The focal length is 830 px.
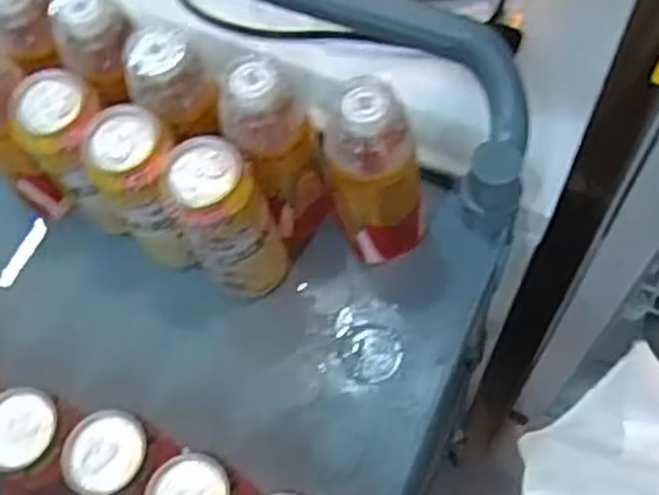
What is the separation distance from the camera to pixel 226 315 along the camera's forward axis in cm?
69.0

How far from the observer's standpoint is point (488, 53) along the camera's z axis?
63.9cm

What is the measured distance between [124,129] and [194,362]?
0.204m

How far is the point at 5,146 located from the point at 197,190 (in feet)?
0.580

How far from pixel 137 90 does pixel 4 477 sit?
0.283 m

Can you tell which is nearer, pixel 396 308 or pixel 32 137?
pixel 32 137

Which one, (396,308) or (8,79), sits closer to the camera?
(8,79)

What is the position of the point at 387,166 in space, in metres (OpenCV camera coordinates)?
(0.041, -0.057, 0.584)

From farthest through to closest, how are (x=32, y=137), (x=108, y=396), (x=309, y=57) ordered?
(x=309, y=57)
(x=108, y=396)
(x=32, y=137)

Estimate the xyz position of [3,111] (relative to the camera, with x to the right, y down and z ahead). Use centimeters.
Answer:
(-23.8, -9.9, 61.3)

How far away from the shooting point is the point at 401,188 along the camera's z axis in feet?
1.997

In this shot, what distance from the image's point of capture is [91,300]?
691 millimetres

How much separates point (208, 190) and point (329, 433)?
0.220m

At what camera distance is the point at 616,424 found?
0.341m

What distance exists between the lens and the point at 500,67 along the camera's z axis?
25.37 inches

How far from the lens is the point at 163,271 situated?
696 mm

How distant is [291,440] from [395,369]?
3.90 inches

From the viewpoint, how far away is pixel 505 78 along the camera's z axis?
648 mm

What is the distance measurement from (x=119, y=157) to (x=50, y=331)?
0.613 ft

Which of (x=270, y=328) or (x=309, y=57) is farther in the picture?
(x=309, y=57)

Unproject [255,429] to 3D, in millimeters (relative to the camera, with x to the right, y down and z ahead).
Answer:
(-58, 144, 653)

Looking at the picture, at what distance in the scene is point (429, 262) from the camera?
684 mm

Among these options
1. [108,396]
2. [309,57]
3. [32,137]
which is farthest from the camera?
[309,57]
